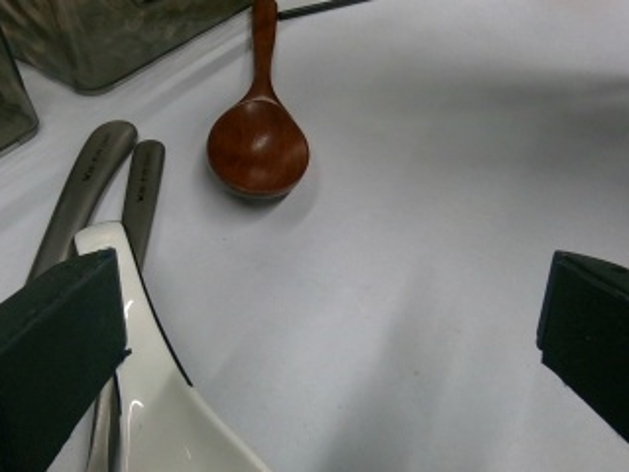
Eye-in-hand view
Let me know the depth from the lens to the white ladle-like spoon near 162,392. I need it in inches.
It's 4.2 inches away.
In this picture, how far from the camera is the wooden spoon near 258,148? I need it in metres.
Somewhere near 0.170 metres.
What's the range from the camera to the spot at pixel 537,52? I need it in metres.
Somewhere near 0.297 metres.
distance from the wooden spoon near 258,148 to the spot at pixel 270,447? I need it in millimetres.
Roughly 108 millimetres in a straight line.
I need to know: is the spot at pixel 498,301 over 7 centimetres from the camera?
Yes.
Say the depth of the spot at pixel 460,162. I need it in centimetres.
Estimated at 21.0 centimetres.
